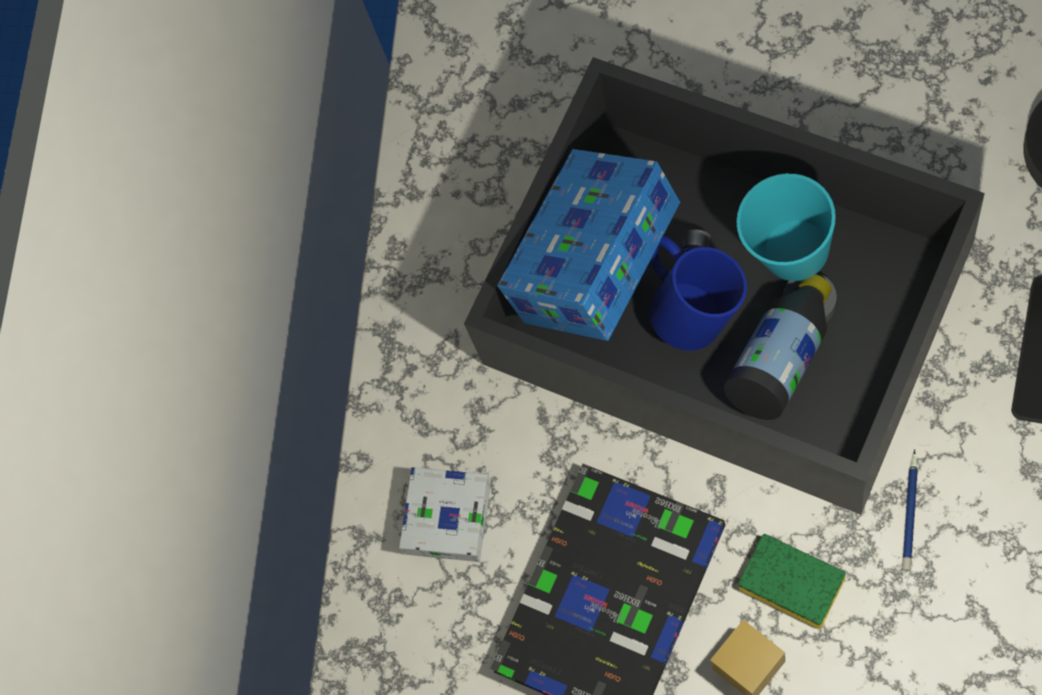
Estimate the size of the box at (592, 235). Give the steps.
Actual size ≈ 18.1 cm
Edge pixels: (545, 327), (633, 158)
Apparent size = √((633 − 545)² + (327 − 158)²) = 191 px
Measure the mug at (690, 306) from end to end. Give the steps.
Actual size ≈ 10.1 cm
Edge pixels: (680, 349), (705, 248)
Apparent size = √((705 − 680)² + (349 − 248)²) = 104 px
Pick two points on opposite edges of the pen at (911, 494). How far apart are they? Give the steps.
Actual size ≈ 11.7 cm
Edge pixels: (906, 571), (914, 450)
Apparent size = √((914 − 906)² + (571 − 450)²) = 121 px
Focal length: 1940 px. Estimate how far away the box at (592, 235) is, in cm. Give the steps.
Distance from the camera = focal length × actual size / apparent size = 1940 × 18.1 / 191 = 183.8 cm
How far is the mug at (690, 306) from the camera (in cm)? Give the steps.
Distance from the camera = focal length × actual size / apparent size = 1940 × 10.1 / 104 = 188.4 cm
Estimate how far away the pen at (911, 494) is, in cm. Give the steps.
Distance from the camera = focal length × actual size / apparent size = 1940 × 11.7 / 121 = 187.6 cm
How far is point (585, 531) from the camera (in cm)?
184.8
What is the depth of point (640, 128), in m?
1.98
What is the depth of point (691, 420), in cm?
179.2
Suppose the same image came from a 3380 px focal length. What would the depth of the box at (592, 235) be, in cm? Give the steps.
Distance from the camera = focal length × actual size / apparent size = 3380 × 18.1 / 191 = 320.3 cm
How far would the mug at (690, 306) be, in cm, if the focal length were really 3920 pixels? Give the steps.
Distance from the camera = focal length × actual size / apparent size = 3920 × 10.1 / 104 = 380.7 cm
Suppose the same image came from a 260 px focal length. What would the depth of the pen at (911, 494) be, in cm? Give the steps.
Distance from the camera = focal length × actual size / apparent size = 260 × 11.7 / 121 = 25.1 cm
